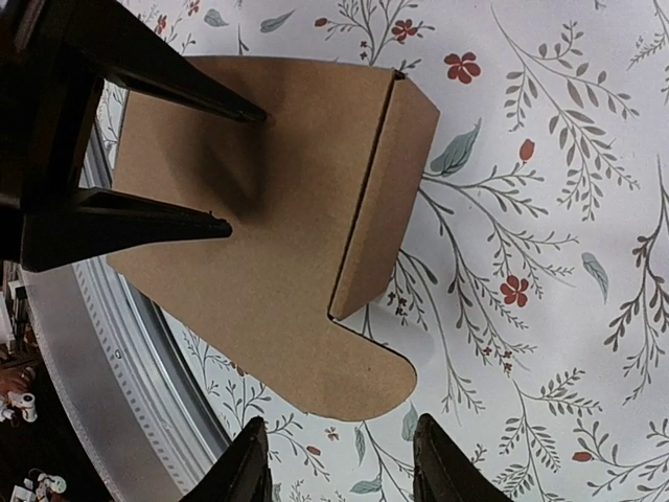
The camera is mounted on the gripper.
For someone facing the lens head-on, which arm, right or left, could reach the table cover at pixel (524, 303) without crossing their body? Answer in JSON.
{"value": "left"}
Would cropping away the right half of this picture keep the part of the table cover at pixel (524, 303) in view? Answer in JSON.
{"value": "no"}
